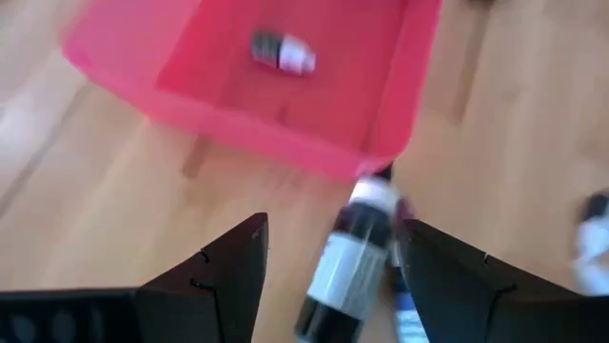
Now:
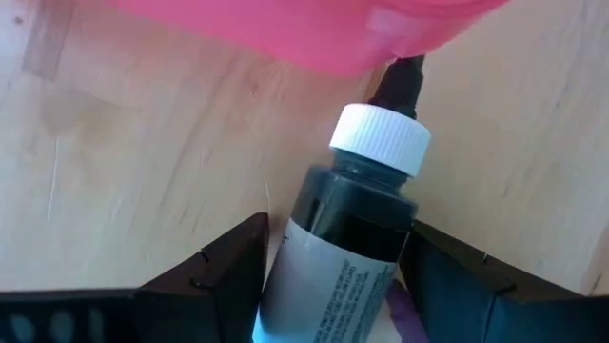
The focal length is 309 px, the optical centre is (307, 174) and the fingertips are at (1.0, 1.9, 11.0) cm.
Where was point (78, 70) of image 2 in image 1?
[209, 174]
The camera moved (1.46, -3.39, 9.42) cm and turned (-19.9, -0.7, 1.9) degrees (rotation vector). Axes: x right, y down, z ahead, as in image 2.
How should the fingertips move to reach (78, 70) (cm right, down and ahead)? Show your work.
Match in image 1: (209, 174)
Lens distortion: small
Without the rotation = (209, 174) rotated by (19.9, 0.7, -1.9) degrees = (205, 66)
Parallax in x = 205 - 78 = 127 px
Pixels from centre = 205 - 307 = -102 px
Depth = (focal length · move right - pixels from centre · move ahead) / parallax = (309 · 1.46 - (-102) · 9.42) / 127 = (451.14 - (-960.84)) / 127 = 1411.98 / 127 = 11.1 cm
Right of the camera = (x - centre x) · depth / focal length = (78 - 307) · 11.1 / 309 = -8.2 cm
Down from the camera = (y - centre y) · depth / focal length = (70 - 174) · 11.1 / 309 = -3.7 cm
From the fingertips = (right, down, depth) - fingertips = (-8.2, -3.7, 11.1) - (1.0, 1.9, 11.0) = (-9.2, -5.6, 0.1) cm
Would the fingertips close on that exact spot? no
